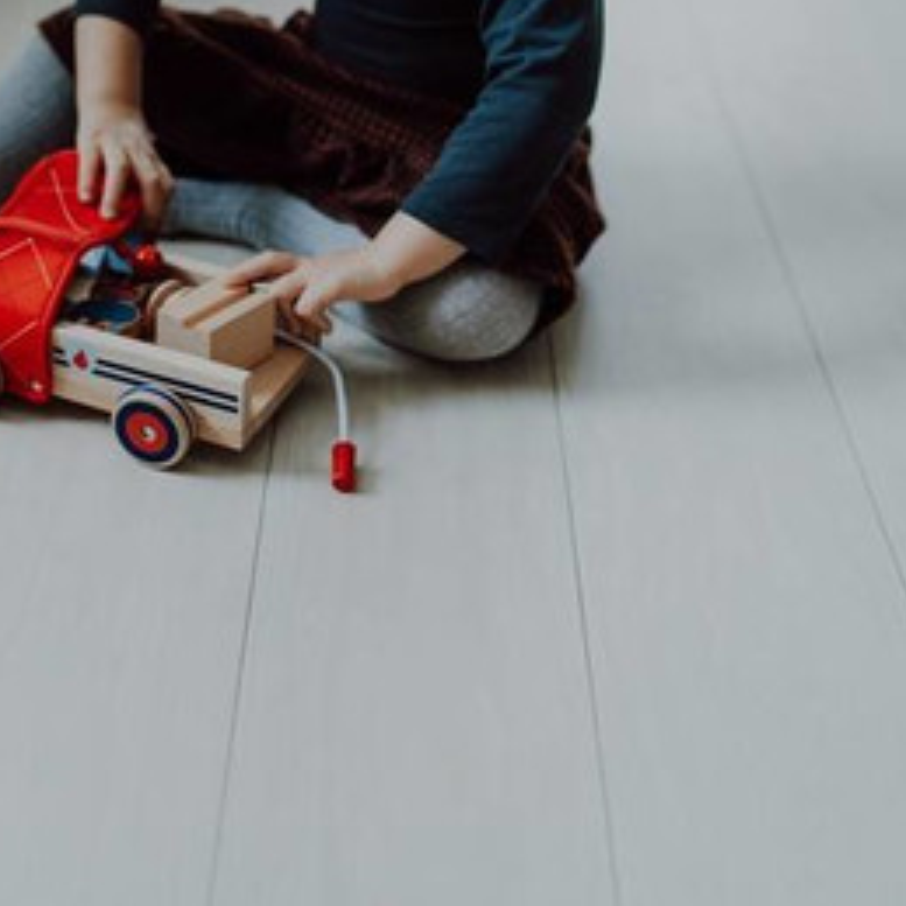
The point at (498, 739) and the point at (788, 299): which of them is farther from the lens?
=> the point at (788, 299)
I need to know: is the dark brown skirt over 0.83 metres from the camera? Yes or no?
=> yes
Depth reading at the point at (617, 529)?
=> 1.43 metres
Camera-to-point at (652, 355) range?
=> 1.56 metres
At what distance from the camera does the wooden toy fire truck appear?
=> 1.49 metres
